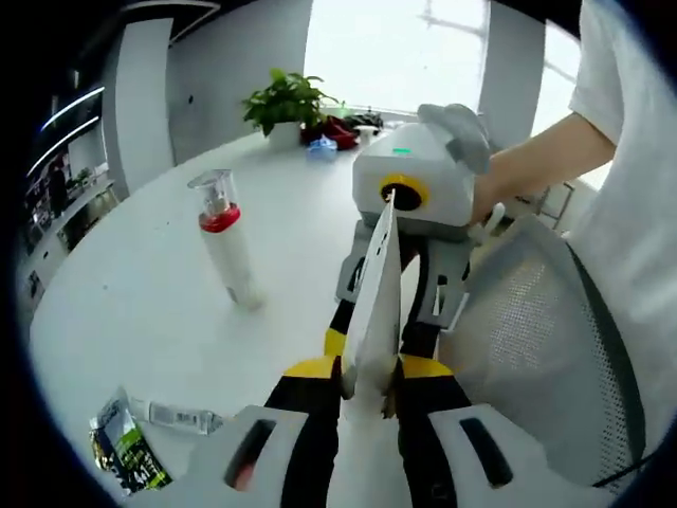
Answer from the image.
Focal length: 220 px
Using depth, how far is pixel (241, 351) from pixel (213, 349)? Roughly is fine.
Somewhere around 4cm.
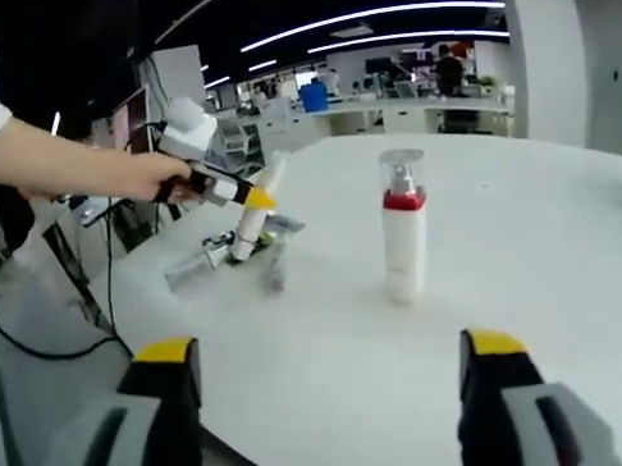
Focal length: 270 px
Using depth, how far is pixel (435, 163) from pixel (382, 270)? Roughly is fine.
Somewhere around 48cm.
